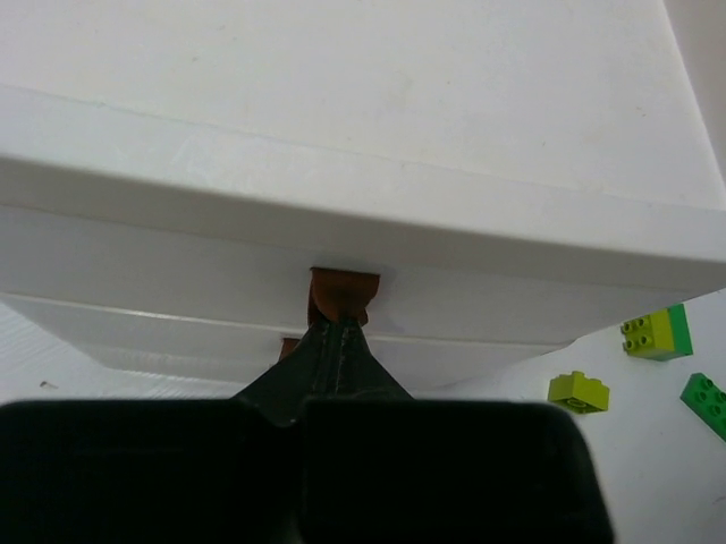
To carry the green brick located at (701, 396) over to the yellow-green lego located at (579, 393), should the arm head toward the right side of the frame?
no
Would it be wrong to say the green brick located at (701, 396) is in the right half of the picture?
no
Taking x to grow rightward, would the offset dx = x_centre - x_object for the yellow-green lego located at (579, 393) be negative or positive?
negative
